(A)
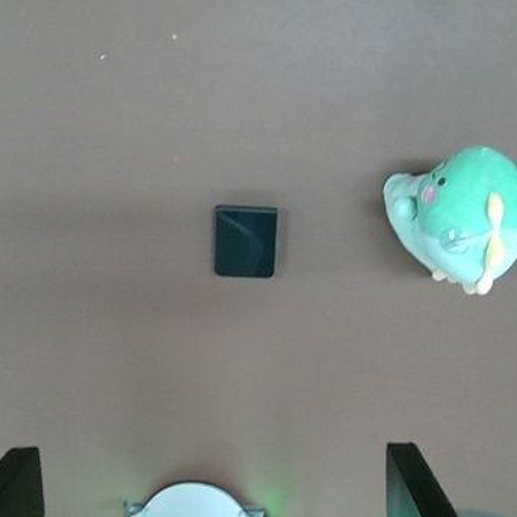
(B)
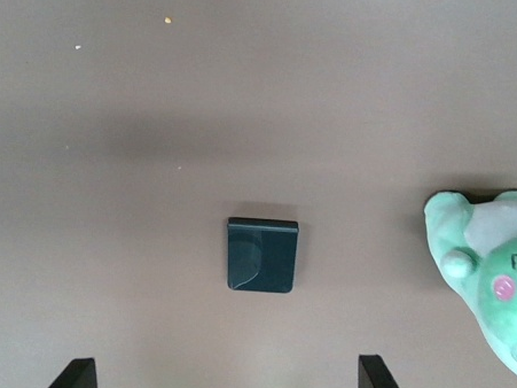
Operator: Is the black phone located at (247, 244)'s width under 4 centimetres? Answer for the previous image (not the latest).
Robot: No.
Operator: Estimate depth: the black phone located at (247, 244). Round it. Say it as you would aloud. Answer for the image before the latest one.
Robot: Sixty-eight centimetres.
